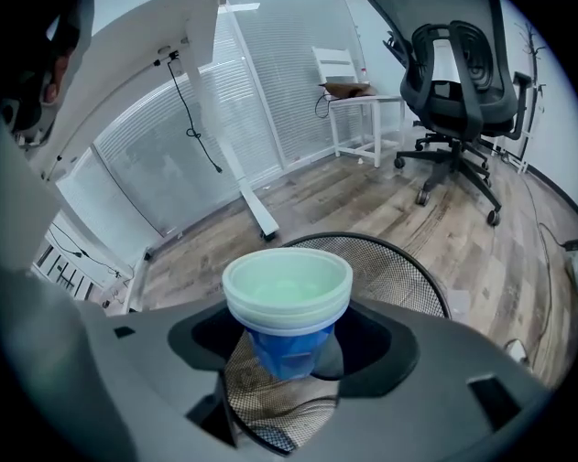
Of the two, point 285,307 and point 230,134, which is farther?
point 230,134

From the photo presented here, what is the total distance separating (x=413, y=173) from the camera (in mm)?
616

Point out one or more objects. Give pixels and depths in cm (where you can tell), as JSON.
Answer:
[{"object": "small white table", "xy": [358, 111], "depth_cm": 95.0}, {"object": "round black mesh trash bin", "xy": [399, 267]}, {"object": "white desk leg", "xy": [243, 179], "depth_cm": 60.0}, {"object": "black office chair", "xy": [458, 97]}]

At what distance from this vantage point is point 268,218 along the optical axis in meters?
0.557

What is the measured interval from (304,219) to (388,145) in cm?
110.6

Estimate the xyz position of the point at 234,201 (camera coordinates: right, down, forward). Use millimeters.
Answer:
(-377, -203, 923)

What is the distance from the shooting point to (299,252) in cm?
8.6

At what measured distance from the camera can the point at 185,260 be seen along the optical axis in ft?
2.045

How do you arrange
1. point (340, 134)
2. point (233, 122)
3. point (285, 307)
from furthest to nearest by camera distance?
point (340, 134) → point (233, 122) → point (285, 307)

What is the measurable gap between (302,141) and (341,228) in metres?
0.816

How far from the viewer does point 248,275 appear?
7.9 cm

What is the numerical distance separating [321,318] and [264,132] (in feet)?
3.400

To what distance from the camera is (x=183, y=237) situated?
0.792m

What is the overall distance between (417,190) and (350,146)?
87.6cm

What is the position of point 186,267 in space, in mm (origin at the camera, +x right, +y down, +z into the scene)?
(-498, 182, 582)

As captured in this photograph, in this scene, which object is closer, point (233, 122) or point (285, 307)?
point (285, 307)

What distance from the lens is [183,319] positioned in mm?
45

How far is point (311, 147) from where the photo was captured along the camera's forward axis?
1.009 metres
